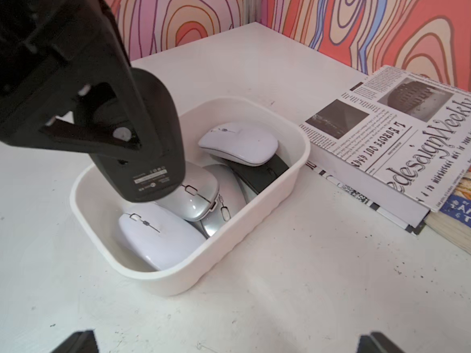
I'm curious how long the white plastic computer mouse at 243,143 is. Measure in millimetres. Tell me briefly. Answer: 95 mm, roughly.
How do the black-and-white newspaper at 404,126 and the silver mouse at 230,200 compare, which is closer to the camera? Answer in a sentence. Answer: The silver mouse is nearer the lens.
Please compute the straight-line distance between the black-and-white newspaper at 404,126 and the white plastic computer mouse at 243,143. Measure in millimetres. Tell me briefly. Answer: Estimated: 219 mm.
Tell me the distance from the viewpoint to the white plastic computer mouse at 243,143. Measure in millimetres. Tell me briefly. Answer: Maybe 343 mm.
